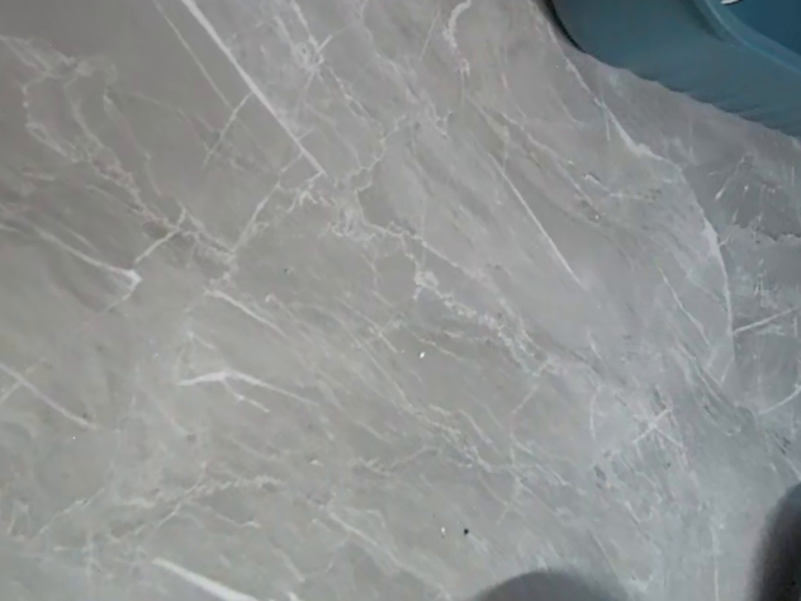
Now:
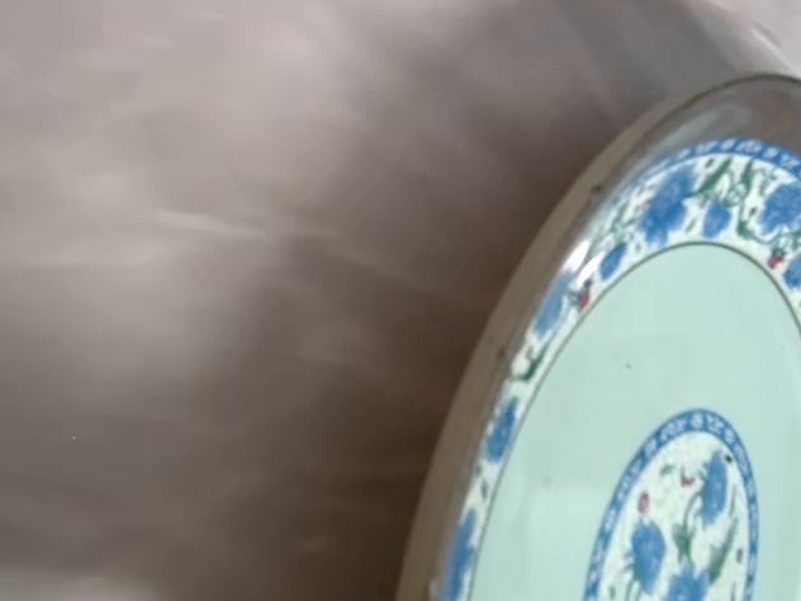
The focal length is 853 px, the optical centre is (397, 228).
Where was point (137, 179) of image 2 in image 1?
[364, 215]
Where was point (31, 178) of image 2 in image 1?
[336, 211]
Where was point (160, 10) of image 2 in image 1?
[368, 161]
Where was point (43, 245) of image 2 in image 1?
[340, 233]
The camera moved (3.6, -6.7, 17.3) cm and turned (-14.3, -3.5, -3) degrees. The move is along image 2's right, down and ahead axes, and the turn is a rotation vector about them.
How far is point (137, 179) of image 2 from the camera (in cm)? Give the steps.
Match in image 1: (364, 215)
Lens distortion: small
Without the rotation = (364, 215) rotated by (14.3, 3.5, 3) degrees = (423, -4)
Disparity in x = 423 - 137 = 286 px
Pixels from centre = 423 - 397 = 26 px
Depth = (focal length * move right - pixels from centre * move ahead) / disparity = (853 * 3.6 - 26 * 17.3) / 286 = (3070.8 - 449.8) / 286 = 2621 / 286 = 9.2 cm
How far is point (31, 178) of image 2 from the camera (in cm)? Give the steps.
Match in image 1: (336, 211)
Lens distortion: small
Without the rotation = (336, 211) rotated by (14.3, 3.5, 3) degrees = (394, -9)
Disparity in x = 394 - 31 = 363 px
Pixels from centre = 394 - 397 = -3 px
Depth = (focal length * move right - pixels from centre * move ahead) / disparity = (853 * 3.6 - (-3) * 17.3) / 363 = (3070.8 - (-51.9)) / 363 = 3122.7 / 363 = 8.6 cm
